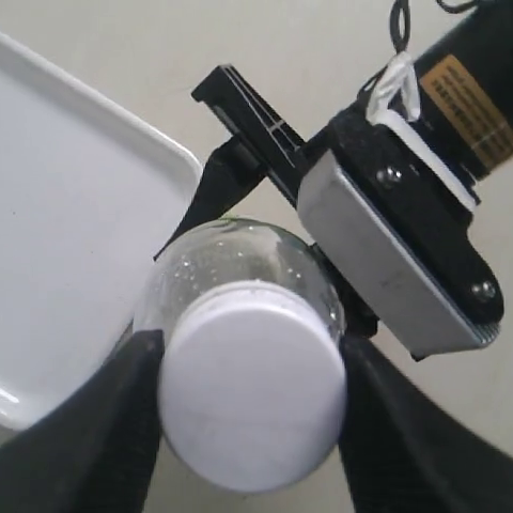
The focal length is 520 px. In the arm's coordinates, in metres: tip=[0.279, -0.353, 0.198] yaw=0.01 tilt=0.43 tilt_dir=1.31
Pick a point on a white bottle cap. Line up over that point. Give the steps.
White bottle cap: at (253, 395)
Where the gripper would land: (211, 300)
Offset right in the image ≈ -0.003 m
Offset up in the image ≈ 0.000 m
Image right, in the arm's axes = (cos(yaw), sin(yaw)) = (cos(0.01), sin(0.01)) = (1.000, 0.010)
Image up, in the arm's axes = (-sin(yaw), cos(yaw)) = (-0.010, 1.000)
Move = offset right * image right + offset up * image up = -0.003 * (1.000, 0.010) + 0.000 * (-0.010, 1.000) = (-0.003, 0.000) m
Target = tip + move = (0.279, -0.353) + (-0.003, 0.000) = (0.276, -0.353) m
Distance to move = sqrt((-0.003)^2 + 0.000^2) = 0.003 m
Lined up before the move (within 0.02 m)? 0.003 < 0.02, so yes
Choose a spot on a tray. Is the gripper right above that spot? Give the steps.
Tray: at (17, 215)
Where the gripper would land: (211, 300)
Offset right in the image ≈ -0.118 m
Offset up in the image ≈ 0.053 m
Image right, in the arm's axes = (cos(yaw), sin(yaw)) = (cos(0.01), sin(0.01)) = (1.000, 0.010)
Image up, in the arm's axes = (-sin(yaw), cos(yaw)) = (-0.010, 1.000)
Move = offset right * image right + offset up * image up = -0.118 * (1.000, 0.010) + 0.053 * (-0.010, 1.000) = (-0.119, 0.052) m
Target = tip + move = (0.279, -0.353) + (-0.119, 0.052) = (0.160, -0.301) m
Distance to move = sqrt((-0.119)^2 + 0.052^2) = 0.130 m
Lined up (within 0.02 m)? 0.130 >= 0.02, so no
